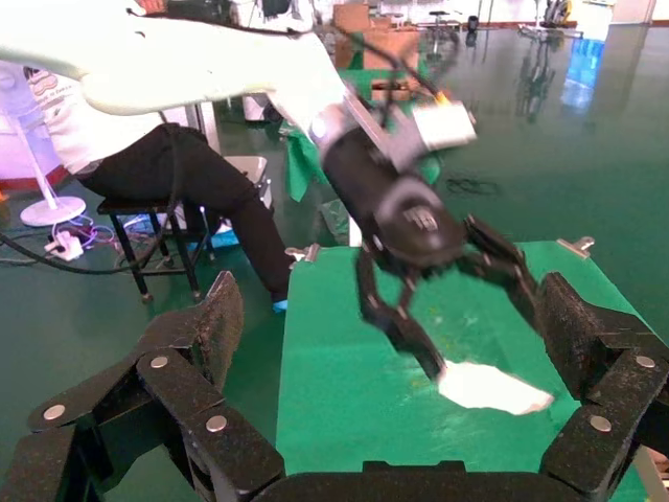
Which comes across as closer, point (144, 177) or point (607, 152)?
point (144, 177)

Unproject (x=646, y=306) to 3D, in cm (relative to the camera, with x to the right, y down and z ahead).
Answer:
(121.4, 21.8, 169.8)

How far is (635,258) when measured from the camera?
76.91 inches

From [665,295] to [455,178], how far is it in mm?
1278

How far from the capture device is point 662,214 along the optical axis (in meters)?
2.231

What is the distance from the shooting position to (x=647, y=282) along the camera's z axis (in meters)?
1.812

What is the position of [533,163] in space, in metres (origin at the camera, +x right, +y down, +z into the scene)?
(1.249, -0.546, 2.792)

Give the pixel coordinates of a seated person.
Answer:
(167, 175)

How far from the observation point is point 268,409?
4.778 ft

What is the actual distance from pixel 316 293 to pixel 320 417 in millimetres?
259

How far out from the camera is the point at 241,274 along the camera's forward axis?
6.768 feet

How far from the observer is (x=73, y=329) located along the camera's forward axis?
5.890ft

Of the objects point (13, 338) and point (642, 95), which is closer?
point (13, 338)

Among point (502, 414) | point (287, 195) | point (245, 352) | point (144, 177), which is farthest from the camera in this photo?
point (287, 195)

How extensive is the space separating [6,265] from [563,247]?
238.2 centimetres

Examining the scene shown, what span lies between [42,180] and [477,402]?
2658 mm

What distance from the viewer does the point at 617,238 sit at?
208.5cm

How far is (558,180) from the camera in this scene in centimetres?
260.3
